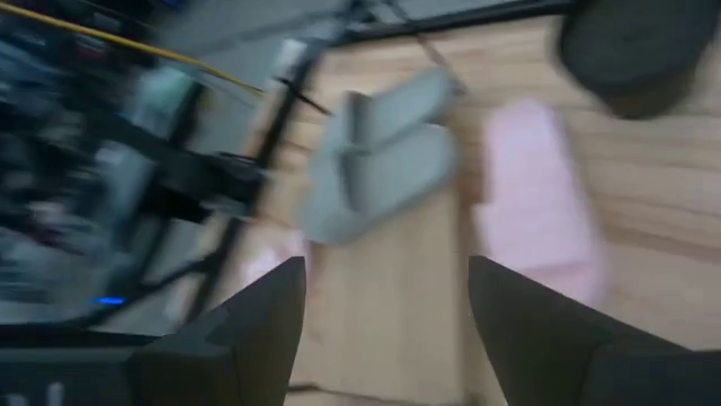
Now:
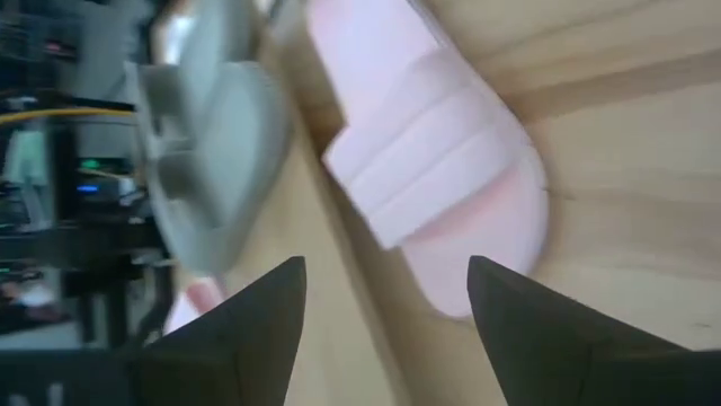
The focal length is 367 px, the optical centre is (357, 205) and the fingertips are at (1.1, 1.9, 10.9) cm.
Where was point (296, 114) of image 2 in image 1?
[456, 172]
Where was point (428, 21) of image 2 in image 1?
[572, 165]
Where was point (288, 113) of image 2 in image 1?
[454, 170]
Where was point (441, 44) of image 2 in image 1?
[575, 180]
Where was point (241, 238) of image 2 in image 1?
[369, 227]
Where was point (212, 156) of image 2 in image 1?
[379, 168]
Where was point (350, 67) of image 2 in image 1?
[510, 163]
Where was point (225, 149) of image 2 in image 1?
[393, 170]
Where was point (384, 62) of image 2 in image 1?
[534, 172]
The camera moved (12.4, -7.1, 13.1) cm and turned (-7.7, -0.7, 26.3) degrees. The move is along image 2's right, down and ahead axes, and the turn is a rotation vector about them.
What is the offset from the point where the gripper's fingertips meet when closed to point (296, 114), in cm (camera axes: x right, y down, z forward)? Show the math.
Match in image 1: (456, 172)
Lens distortion: small
With the camera's turn undone = (456, 172) rotated by (7.7, 0.7, -26.3) degrees = (427, 80)
Disparity in x = 427 − 296 = 131 px
Pixels from centre = 427 − 357 = 70 px
Depth = (focal length × move right − pixels from centre × move ahead) ÷ disparity = (367 × 12.4 − 70 × 13.1) ÷ 131 = (4550.8 − 917) ÷ 131 = 3633.8 ÷ 131 = 27.7 cm
Right of the camera = (x − centre x) × depth ÷ focal length = (296 − 357) × 27.7 ÷ 367 = -4.6 cm
Down from the camera = (y − centre y) × depth ÷ focal length = (114 − 205) × 27.7 ÷ 367 = -6.9 cm
Offset = (right, down, depth) − fingertips = (-4.6, -6.9, 27.7) − (1.1, 1.9, 10.9) = (-5.7, -8.8, 16.8) cm
Between the fingers? no
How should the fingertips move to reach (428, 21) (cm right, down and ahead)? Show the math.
Match in image 1: (572, 165)
Lens distortion: small
With the camera's turn undone = (572, 165) rotated by (7.7, 0.7, -26.3) degrees = (534, 17)
Disparity in x = 534 − 428 = 106 px
Pixels from centre = 534 − 357 = 177 px
Depth = (focal length × move right − pixels from centre × move ahead) ÷ disparity = (367 × 12.4 − 177 × 13.1) ÷ 106 = (4550.8 − 2318.7) ÷ 106 = 2232.1 ÷ 106 = 21.1 cm
Right of the camera = (x − centre x) × depth ÷ focal length = (428 − 357) × 21.1 ÷ 367 = 4.1 cm
Down from the camera = (y − centre y) × depth ÷ focal length = (21 − 205) × 21.1 ÷ 367 = -10.6 cm
Offset = (right, down, depth) − fingertips = (4.1, -10.6, 21.1) − (1.1, 1.9, 10.9) = (3.0, -12.5, 10.2) cm
Between the fingers? no
